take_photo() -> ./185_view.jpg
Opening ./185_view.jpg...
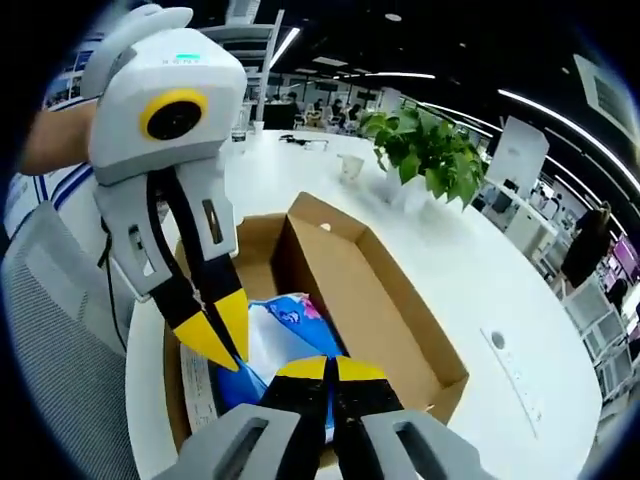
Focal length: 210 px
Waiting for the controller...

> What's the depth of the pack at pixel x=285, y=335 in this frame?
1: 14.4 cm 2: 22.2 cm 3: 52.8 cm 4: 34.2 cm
1
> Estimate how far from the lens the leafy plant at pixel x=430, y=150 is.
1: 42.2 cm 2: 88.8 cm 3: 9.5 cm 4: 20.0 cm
1
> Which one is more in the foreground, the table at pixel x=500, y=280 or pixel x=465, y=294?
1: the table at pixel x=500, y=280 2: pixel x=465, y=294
2
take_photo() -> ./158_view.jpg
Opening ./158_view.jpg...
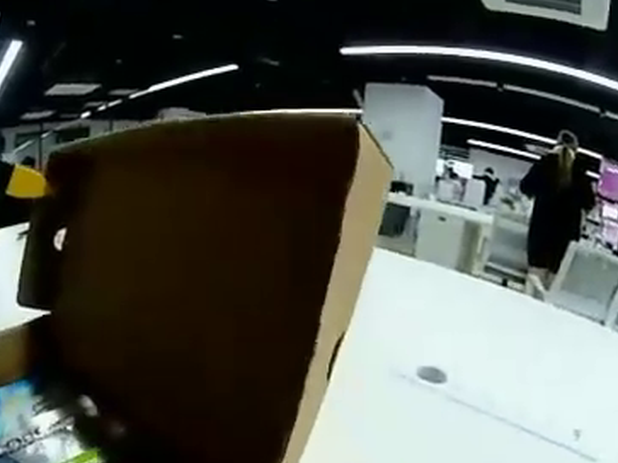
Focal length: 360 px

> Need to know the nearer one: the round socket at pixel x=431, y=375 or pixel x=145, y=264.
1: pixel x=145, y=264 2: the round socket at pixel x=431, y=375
1
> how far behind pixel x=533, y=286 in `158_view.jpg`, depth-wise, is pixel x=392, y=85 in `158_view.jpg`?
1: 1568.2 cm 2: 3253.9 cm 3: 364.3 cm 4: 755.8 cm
3
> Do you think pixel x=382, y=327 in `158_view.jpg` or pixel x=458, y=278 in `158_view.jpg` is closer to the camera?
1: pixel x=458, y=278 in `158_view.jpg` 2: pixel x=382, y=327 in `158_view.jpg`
2
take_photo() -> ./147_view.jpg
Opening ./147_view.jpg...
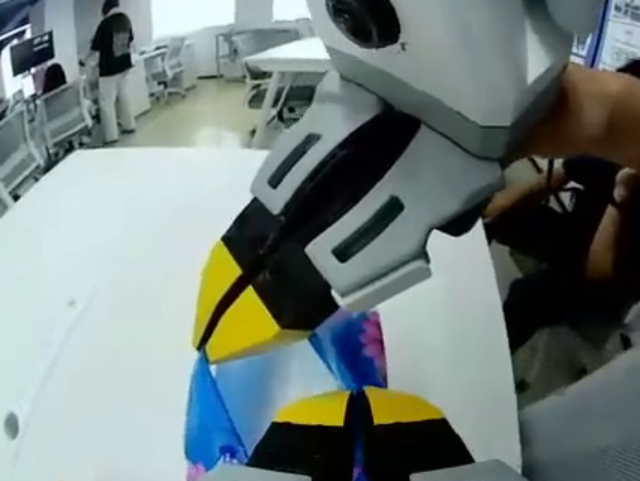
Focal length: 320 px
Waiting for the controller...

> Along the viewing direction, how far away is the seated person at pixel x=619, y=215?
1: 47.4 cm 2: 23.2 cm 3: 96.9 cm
1
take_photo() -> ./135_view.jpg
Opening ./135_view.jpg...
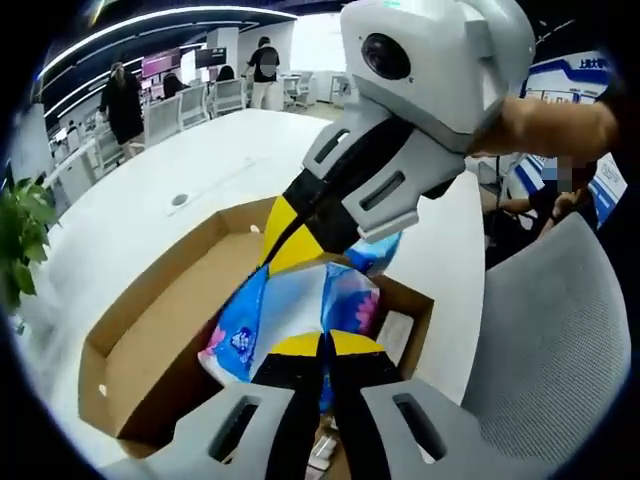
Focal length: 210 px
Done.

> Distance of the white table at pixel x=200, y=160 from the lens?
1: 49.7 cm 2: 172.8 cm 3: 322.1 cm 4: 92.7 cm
1
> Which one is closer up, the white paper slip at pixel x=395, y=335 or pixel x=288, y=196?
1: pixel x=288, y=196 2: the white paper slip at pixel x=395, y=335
1
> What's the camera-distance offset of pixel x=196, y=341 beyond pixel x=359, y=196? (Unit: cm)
2.4 cm.
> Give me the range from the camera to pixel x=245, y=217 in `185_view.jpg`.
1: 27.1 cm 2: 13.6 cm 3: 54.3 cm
1
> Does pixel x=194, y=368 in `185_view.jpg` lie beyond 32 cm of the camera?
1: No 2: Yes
1
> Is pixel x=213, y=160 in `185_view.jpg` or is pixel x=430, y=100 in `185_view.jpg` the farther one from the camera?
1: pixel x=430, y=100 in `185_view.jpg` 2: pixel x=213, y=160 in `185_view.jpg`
1
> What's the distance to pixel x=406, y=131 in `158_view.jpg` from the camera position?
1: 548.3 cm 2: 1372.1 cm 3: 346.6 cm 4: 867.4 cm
1
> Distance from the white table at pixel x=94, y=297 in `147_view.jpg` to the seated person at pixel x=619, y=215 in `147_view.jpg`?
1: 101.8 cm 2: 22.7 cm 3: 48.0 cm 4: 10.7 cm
1
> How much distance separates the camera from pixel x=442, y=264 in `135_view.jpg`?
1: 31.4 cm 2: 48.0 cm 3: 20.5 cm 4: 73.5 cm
1
